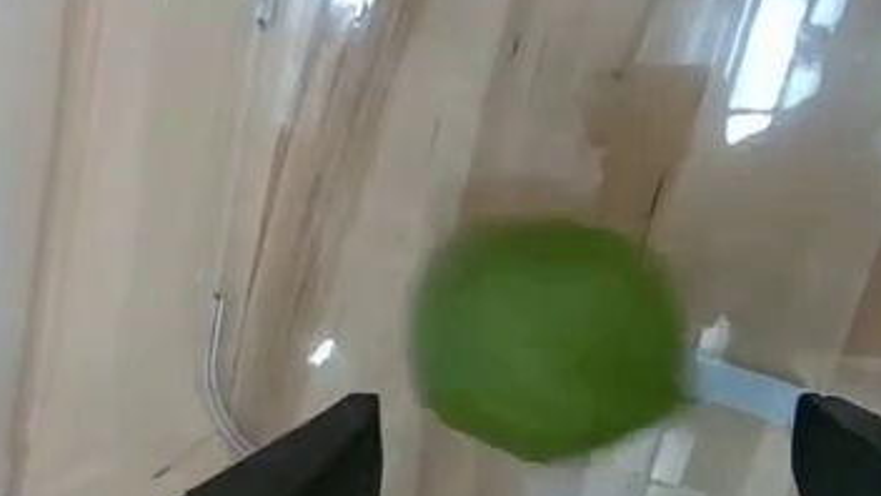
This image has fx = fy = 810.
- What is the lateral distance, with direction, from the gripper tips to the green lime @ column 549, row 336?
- left by 0.2in
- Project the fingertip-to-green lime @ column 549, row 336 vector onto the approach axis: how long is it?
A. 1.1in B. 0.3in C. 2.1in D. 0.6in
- A
